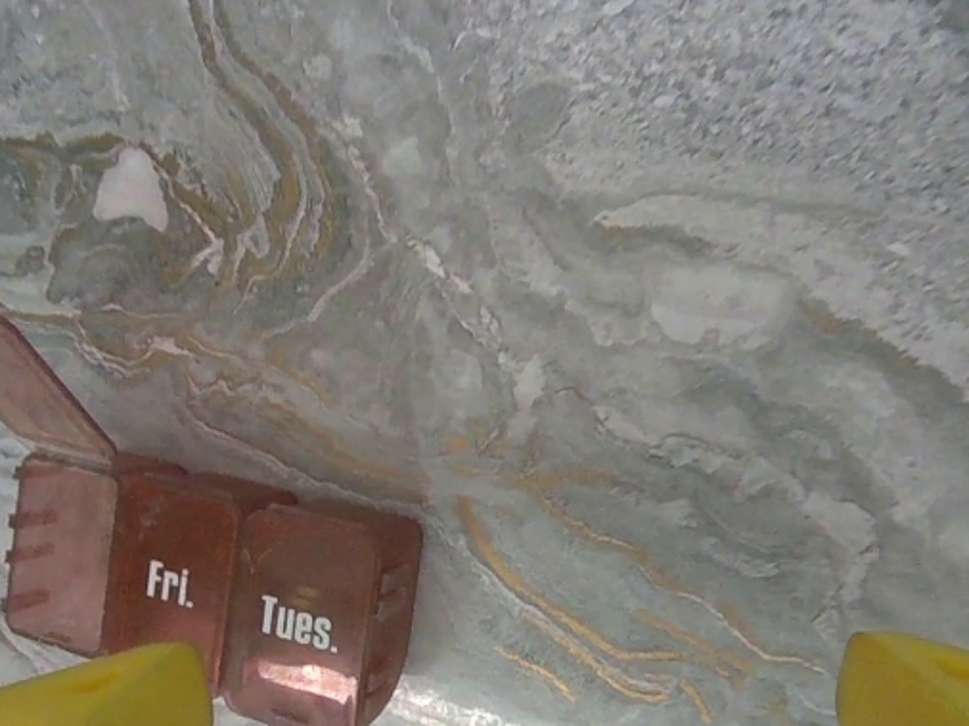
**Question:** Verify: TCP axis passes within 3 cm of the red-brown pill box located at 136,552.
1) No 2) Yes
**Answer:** 1

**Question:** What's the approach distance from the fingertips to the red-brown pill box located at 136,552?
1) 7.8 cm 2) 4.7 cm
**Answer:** 2

